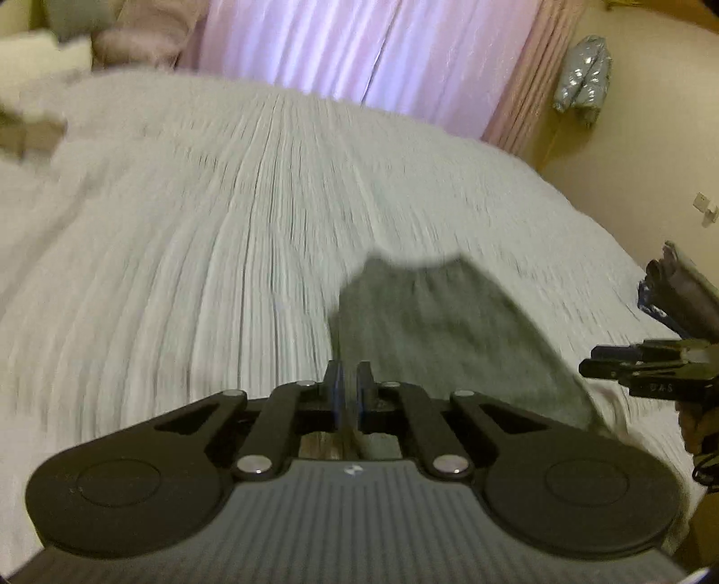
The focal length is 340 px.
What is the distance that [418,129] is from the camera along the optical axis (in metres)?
1.11

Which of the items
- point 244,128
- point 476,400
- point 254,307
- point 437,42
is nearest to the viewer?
point 476,400

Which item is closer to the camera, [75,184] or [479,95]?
[75,184]

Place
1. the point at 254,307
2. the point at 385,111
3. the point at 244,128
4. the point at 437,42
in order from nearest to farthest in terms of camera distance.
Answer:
1. the point at 254,307
2. the point at 244,128
3. the point at 385,111
4. the point at 437,42

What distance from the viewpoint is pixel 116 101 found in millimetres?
520

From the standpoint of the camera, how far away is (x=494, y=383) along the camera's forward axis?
8.69 inches

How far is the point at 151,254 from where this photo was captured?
0.726 ft

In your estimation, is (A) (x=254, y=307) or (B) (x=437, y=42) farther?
(B) (x=437, y=42)

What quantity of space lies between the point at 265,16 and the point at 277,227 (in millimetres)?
1566

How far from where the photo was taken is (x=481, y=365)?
9.14 inches

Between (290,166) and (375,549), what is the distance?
518 mm

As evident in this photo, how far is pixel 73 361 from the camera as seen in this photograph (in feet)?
0.46

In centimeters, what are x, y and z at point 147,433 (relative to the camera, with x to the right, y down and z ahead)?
(-4.8, 3.4, 6.3)

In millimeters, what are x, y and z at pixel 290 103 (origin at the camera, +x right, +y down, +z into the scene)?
(-180, -542, 863)

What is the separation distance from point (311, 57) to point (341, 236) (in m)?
1.54

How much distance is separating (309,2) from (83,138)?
146.2cm

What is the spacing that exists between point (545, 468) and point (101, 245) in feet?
0.97

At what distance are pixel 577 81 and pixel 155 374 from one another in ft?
7.68

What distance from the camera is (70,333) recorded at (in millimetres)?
151

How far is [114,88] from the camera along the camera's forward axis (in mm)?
592

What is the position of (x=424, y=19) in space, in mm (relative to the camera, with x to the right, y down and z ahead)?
(384, -1428, 1328)

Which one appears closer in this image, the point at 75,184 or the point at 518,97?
the point at 75,184

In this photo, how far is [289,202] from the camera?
40.2cm
